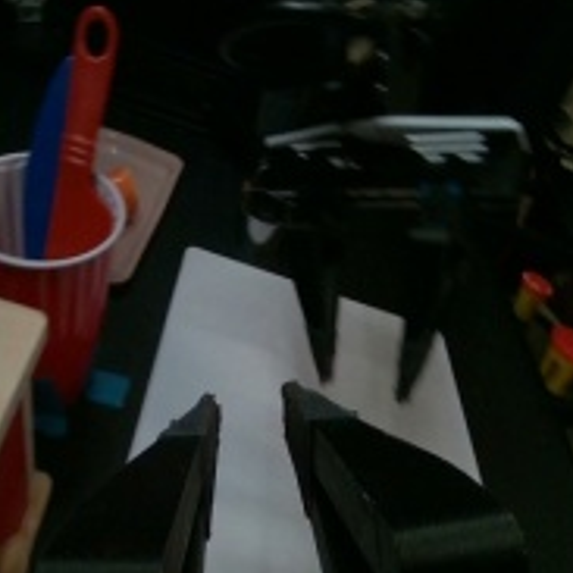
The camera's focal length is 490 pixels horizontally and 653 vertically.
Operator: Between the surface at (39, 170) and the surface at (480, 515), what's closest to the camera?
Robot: the surface at (480, 515)
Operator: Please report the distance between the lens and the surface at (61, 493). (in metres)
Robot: 0.291 m
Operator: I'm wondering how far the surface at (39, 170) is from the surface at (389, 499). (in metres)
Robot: 0.302 m
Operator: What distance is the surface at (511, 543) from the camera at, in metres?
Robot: 0.074 m
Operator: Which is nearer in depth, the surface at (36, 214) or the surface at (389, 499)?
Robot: the surface at (389, 499)
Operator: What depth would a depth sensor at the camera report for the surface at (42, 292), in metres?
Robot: 0.270 m
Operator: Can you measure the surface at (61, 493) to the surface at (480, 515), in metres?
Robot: 0.285 m
